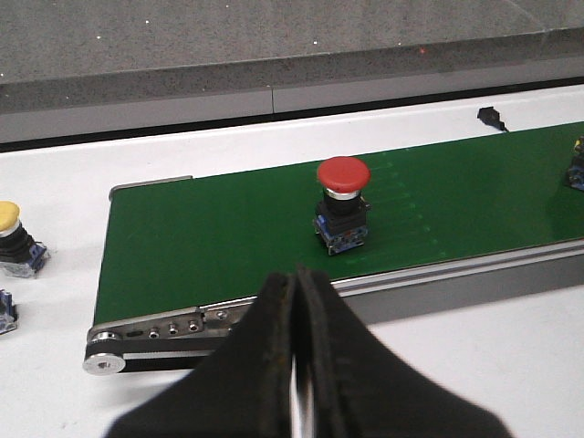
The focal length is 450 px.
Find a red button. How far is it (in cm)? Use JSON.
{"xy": [341, 173], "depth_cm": 33.3}
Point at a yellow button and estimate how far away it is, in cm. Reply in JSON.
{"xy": [9, 209], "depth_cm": 40.8}
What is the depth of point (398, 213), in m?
0.40
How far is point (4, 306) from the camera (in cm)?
39.1
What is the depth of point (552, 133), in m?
0.48
